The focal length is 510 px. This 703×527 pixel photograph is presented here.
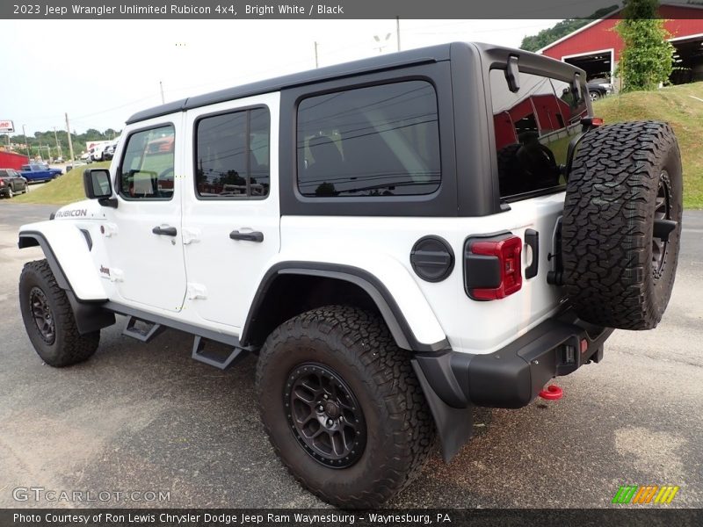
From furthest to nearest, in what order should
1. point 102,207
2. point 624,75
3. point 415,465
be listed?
1. point 624,75
2. point 102,207
3. point 415,465

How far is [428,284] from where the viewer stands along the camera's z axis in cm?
213

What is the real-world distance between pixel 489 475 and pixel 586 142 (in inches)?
66.7

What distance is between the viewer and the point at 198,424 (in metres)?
3.26

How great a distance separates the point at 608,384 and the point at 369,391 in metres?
2.14

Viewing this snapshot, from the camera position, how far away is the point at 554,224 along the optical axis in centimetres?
241

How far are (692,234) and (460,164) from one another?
8.01 metres

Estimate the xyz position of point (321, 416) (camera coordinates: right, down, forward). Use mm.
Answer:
(-145, 734, 2451)

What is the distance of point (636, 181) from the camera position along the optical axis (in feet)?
6.77

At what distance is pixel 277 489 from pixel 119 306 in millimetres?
2047

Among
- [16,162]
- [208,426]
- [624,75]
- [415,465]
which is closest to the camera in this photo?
[415,465]

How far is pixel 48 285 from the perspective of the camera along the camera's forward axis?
404 cm

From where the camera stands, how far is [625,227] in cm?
204

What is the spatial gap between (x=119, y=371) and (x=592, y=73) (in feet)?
125

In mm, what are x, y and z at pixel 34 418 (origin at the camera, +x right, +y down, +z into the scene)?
(-2152, 1054, 3479)

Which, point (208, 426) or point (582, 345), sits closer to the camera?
point (582, 345)

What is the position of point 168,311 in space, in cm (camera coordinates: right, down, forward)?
(-123, 32, 342)

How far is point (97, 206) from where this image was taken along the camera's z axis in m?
3.89

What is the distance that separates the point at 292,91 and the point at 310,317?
1132 mm

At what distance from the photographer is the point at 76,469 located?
2855 mm

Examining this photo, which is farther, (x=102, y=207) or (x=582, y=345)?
(x=102, y=207)

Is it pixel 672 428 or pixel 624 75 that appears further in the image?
pixel 624 75

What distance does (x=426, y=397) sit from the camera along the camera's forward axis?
2111 millimetres
